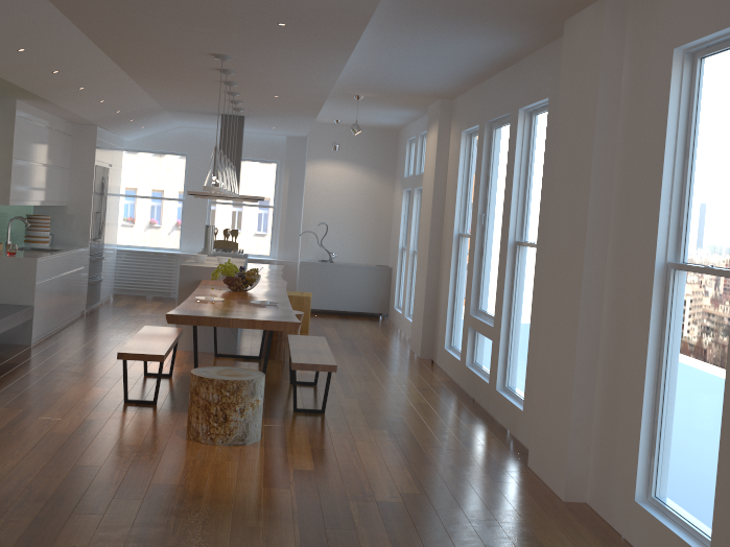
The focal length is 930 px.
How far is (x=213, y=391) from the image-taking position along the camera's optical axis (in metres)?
5.59

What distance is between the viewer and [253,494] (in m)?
4.72

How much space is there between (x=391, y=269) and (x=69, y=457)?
8323mm

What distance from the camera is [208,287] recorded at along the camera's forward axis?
8.18 m

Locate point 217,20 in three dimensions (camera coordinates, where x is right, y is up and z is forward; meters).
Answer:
(-0.87, 1.49, 5.40)

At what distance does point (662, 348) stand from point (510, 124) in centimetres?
319

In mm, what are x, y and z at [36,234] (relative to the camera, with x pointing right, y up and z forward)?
(-3637, 435, 10231)

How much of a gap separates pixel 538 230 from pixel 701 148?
6.84 ft

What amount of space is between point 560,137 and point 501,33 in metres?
0.99

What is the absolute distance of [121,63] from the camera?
7.45m

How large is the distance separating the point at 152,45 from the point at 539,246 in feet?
9.93

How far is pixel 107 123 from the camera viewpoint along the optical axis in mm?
10978

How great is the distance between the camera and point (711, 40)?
400cm

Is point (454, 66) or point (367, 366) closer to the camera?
point (454, 66)

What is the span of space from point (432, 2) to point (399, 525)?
2.91 m

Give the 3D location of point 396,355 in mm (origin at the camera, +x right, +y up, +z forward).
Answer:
(330, -860, 9777)

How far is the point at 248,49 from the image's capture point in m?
6.33

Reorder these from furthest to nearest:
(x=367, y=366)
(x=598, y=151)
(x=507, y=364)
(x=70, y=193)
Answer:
(x=70, y=193), (x=367, y=366), (x=507, y=364), (x=598, y=151)

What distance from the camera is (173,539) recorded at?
402cm

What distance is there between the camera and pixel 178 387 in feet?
23.7

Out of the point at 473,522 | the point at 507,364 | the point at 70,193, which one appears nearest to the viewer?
the point at 473,522

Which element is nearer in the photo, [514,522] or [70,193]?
[514,522]
